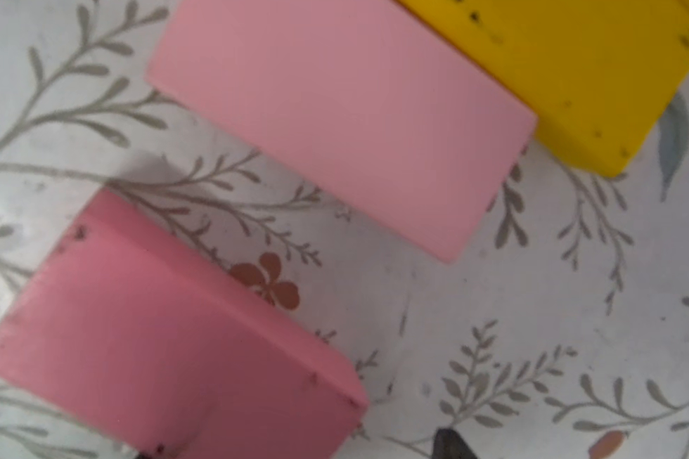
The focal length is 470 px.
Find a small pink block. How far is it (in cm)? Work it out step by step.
Pixel: (295, 55)
Endpoints: (292, 167), (392, 0)
Apparent size = √((392 - 292)² + (167 - 0)²) = 195 px
Real size ≈ 2.9 cm
Distance from the camera = focal length × real size / apparent size = 470 × 2.9 / 195 = 7.0 cm
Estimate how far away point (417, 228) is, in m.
0.082
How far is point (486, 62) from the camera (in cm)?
7.9
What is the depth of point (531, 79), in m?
0.080
